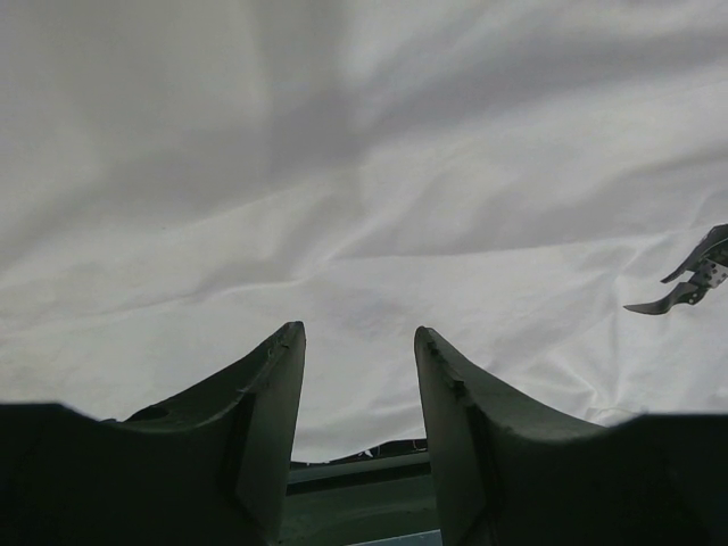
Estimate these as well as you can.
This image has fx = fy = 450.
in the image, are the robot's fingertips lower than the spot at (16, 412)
no
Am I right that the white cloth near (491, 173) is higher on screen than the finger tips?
yes
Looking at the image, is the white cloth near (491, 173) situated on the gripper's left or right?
right
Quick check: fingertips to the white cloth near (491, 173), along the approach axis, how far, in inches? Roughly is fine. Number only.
3
